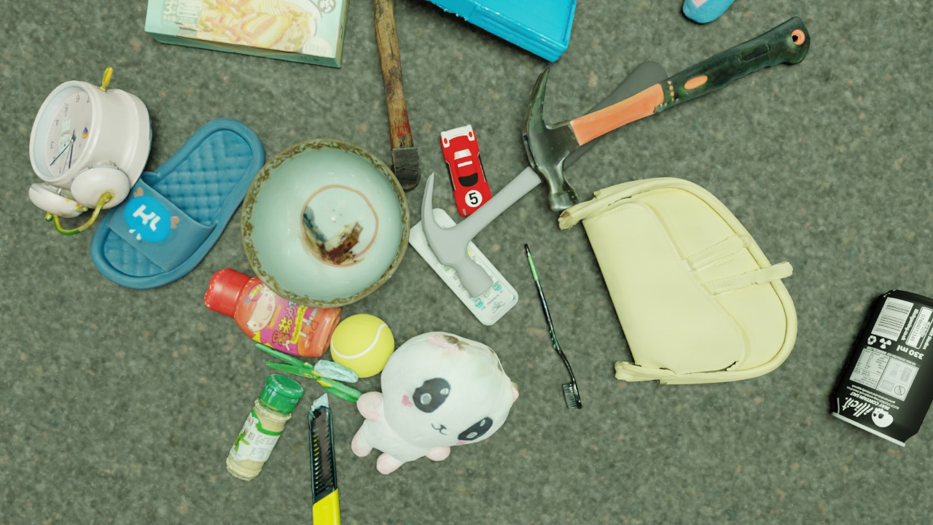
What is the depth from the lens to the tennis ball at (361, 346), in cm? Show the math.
Edges: (336, 327), (388, 359)
True size parallel to the image plane ≈ 6.3 cm
Size in pixels = √((388 - 336)² + (359 - 327)²) = 61 px
Focal length ≈ 670 px
Distance = focal length × true size / size in pixels = 670 × 6.3 / 61 = 69.2 cm
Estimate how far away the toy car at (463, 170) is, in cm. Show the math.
Edges: (451, 129), (473, 212)
True size parallel to the image plane ≈ 9.1 cm
Size in pixels = √((473 - 451)² + (212 - 129)²) = 86 px
Distance = focal length × true size / size in pixels = 670 × 9.1 / 86 = 70.9 cm
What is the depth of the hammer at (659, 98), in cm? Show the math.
Edges: (541, 179), (796, 16)
True size parallel to the image plane ≈ 30.9 cm
Size in pixels = √((796 - 541)² + (179 - 16)²) = 303 px
Distance = focal length × true size / size in pixels = 670 × 30.9 / 303 = 68.3 cm
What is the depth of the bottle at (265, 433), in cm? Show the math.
Edges: (289, 377), (236, 477)
True size parallel to the image plane ≈ 11.9 cm
Size in pixels = √((289 - 236)² + (477 - 377)²) = 113 px
Distance = focal length × true size / size in pixels = 670 × 11.9 / 113 = 70.6 cm
